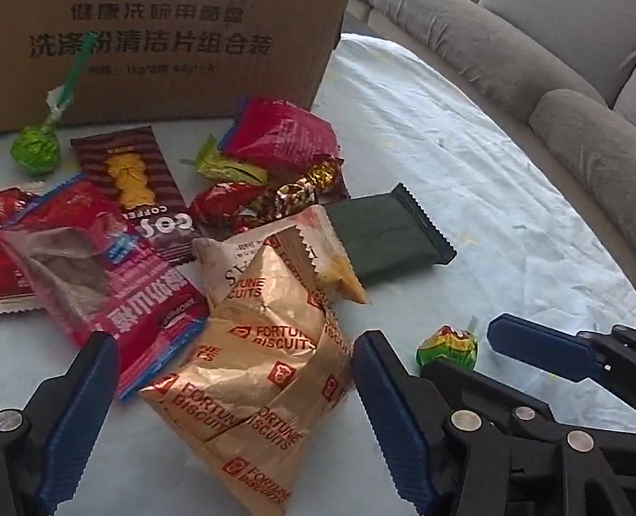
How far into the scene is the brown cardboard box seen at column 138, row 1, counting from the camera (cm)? 16.4 cm
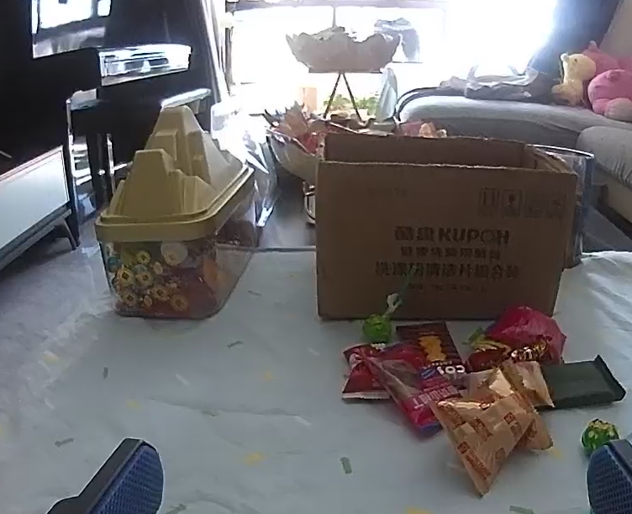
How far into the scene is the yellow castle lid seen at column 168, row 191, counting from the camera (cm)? 46.2 cm
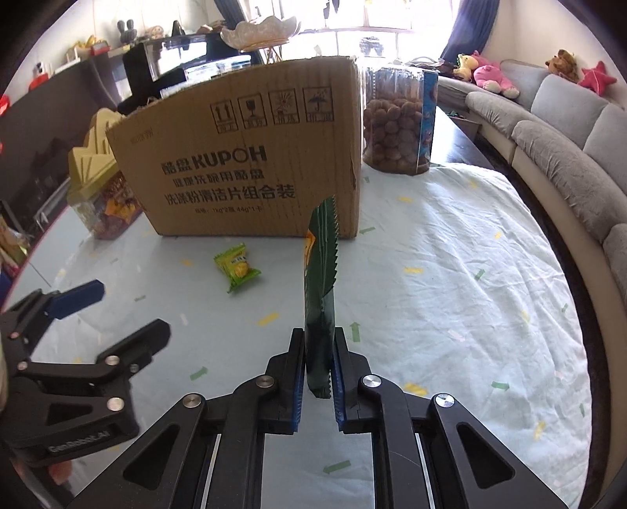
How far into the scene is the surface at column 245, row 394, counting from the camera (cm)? 6.7 cm
